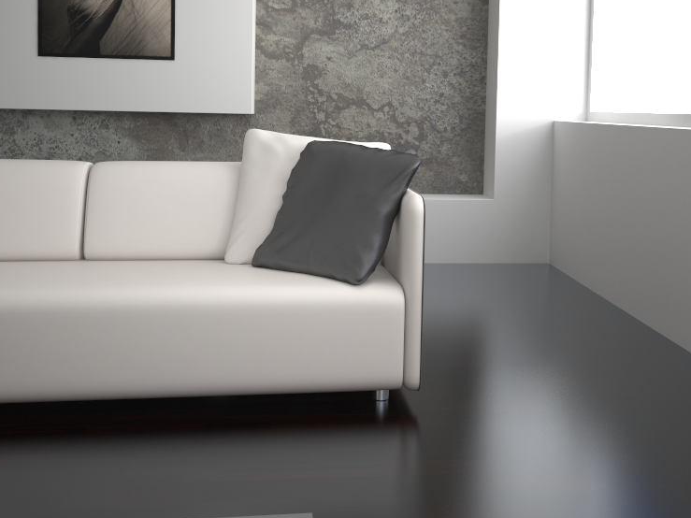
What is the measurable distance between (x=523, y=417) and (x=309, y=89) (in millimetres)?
2984

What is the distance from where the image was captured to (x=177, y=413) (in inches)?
102

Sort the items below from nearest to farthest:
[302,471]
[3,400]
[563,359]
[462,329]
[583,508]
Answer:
1. [583,508]
2. [302,471]
3. [3,400]
4. [563,359]
5. [462,329]

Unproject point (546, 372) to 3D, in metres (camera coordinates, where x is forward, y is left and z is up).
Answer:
(2.97, -0.72, -0.40)

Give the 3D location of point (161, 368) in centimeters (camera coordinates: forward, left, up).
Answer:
(249, 53, -31)

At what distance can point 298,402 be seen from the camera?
267 centimetres

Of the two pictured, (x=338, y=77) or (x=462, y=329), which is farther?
(x=338, y=77)

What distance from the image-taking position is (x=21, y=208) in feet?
9.69

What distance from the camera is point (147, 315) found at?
2.46 metres

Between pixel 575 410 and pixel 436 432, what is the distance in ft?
1.60

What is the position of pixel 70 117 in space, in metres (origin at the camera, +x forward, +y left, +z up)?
(4.96, 1.64, 0.85)

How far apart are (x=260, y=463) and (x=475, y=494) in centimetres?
56

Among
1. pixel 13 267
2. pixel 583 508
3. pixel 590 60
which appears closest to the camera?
pixel 583 508

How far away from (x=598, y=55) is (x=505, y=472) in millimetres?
3279

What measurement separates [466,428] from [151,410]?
94 cm

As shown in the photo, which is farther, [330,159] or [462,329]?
[462,329]

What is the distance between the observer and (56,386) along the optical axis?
8.12ft

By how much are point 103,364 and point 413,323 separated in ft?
2.99

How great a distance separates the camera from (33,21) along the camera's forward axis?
4.57 metres

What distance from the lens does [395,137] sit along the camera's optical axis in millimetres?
5091

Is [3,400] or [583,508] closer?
[583,508]

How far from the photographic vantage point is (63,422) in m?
2.51

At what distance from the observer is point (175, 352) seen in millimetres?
2491
